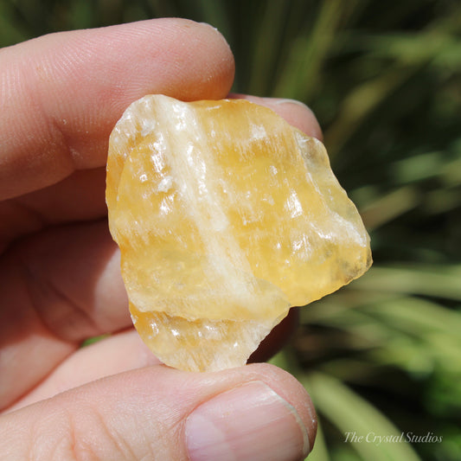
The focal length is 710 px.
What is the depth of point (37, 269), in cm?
13.8
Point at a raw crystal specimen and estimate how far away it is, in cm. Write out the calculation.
Pixel: (223, 225)
Edges: (171, 98), (262, 336)
Apparent span = sqrt((262 - 171)**2 + (336 - 98)**2) = 255 px
True span ~ 3.9 cm
Distance = focal length * true span / apparent span = 710 * 3.9 / 255 = 10.9 cm
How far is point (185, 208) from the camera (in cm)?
10.9
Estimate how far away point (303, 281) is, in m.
0.109
